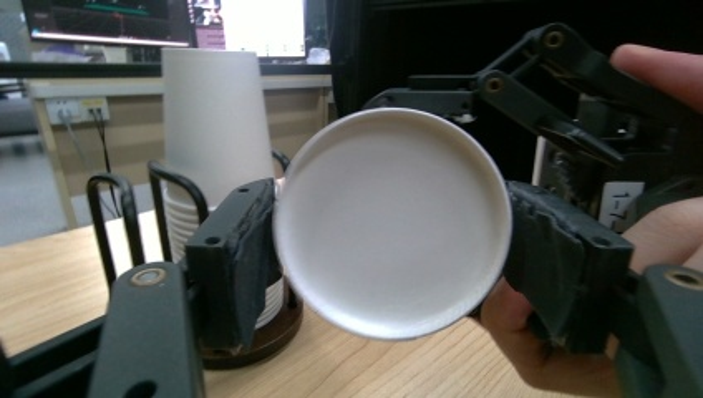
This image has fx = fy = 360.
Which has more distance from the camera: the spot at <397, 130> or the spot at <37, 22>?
The spot at <37, 22>
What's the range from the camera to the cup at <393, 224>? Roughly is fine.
9 cm
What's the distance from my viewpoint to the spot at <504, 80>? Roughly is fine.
12 cm
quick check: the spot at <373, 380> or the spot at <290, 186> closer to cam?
The spot at <290, 186>
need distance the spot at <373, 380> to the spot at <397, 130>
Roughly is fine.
20 cm
